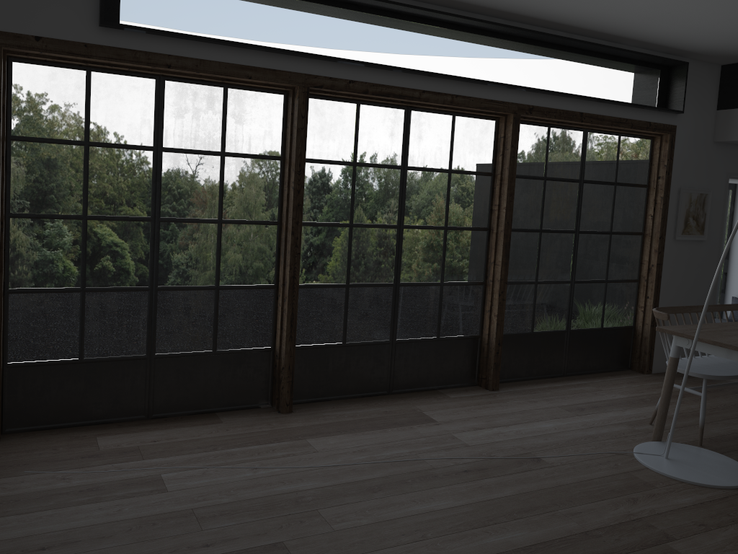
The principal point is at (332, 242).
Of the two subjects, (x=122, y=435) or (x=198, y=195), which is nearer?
(x=122, y=435)

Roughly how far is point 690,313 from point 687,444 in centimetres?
101

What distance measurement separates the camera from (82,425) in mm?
3873

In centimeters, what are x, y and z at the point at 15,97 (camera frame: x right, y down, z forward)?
(-177, -81, 355)

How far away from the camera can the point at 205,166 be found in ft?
13.3

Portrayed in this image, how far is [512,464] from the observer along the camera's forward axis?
12.0 ft

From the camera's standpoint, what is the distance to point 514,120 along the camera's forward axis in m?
4.88

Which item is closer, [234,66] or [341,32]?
[234,66]

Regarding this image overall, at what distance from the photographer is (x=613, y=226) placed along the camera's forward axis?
5.65 metres

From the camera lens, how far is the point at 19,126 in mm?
3571

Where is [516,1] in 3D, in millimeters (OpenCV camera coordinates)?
(1240, -1628, 4304)

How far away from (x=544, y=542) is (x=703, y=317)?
1.76m

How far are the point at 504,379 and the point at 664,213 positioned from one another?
2.12m

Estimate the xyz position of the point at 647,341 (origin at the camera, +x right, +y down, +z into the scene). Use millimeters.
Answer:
(2871, 897, 5793)

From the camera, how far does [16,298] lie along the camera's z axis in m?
3.65

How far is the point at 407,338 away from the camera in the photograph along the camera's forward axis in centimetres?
483

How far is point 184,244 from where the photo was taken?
4033 millimetres

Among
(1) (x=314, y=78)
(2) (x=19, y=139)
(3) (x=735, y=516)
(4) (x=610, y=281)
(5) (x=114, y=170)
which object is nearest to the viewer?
(3) (x=735, y=516)

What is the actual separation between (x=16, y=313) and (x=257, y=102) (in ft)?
6.33

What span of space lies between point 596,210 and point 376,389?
2.52 meters

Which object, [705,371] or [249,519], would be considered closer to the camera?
[249,519]

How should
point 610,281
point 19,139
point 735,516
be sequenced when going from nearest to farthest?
point 735,516 → point 19,139 → point 610,281

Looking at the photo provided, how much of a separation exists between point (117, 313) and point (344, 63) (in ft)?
7.08
